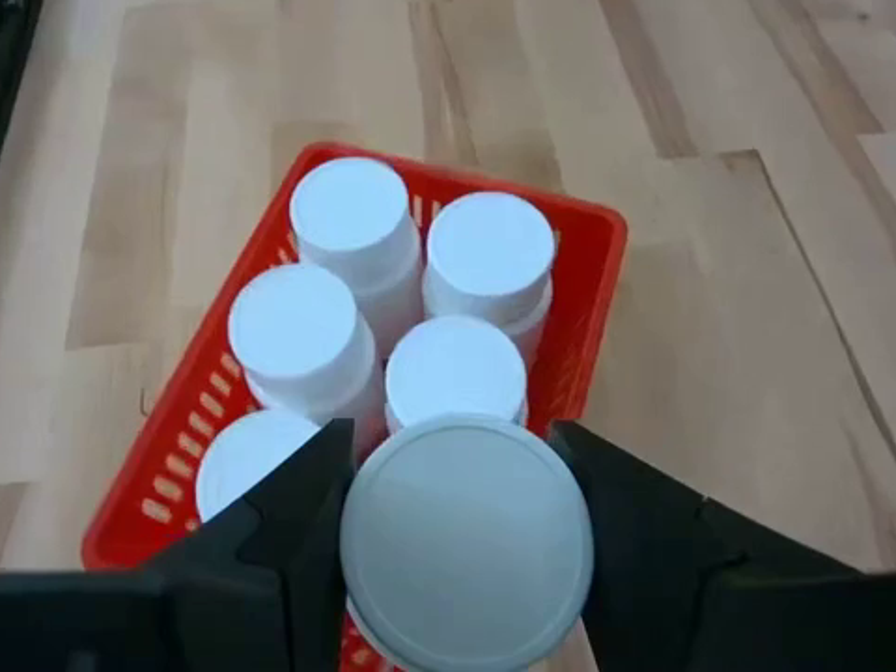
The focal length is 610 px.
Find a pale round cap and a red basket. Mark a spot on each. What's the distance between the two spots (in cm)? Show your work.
Pale round cap: at (465, 529), depth ≈ 8.2 cm
Red basket: at (146, 516), depth ≈ 16.9 cm
Gap across the image ≈ 8.3 cm
Depth gap = 16.9 − 8.2 = 8.7 cm
Total distance = √(gap across the image² + depth gap²) = √(8.3² + 8.7²) = 12.0 cm
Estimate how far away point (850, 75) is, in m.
0.282
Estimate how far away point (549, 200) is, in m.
0.192
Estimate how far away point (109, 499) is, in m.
0.163
